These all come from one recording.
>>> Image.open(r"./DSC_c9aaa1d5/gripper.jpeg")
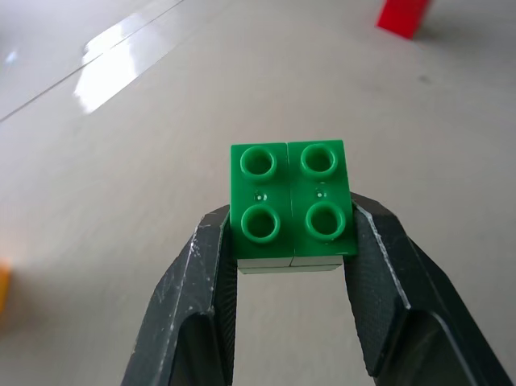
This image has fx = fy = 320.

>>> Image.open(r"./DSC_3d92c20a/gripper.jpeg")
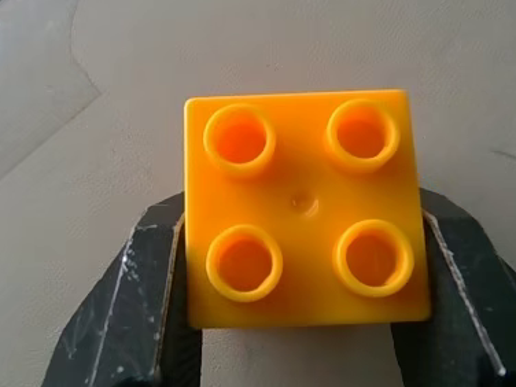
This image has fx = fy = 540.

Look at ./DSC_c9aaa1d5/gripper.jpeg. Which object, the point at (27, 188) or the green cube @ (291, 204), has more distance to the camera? point at (27, 188)
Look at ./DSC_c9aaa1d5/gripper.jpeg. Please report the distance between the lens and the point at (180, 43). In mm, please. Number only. 251
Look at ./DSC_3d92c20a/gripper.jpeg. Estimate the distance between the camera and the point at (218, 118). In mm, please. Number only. 78
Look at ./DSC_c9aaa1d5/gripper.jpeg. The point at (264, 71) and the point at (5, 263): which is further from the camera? point at (264, 71)
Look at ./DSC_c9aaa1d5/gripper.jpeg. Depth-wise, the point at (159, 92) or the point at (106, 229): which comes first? point at (106, 229)
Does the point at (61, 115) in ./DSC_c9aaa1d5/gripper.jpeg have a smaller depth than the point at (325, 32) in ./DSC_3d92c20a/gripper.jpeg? nope
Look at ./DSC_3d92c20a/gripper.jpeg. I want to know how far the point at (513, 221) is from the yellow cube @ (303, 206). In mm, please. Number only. 50
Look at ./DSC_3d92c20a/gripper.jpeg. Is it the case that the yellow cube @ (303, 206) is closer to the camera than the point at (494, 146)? yep
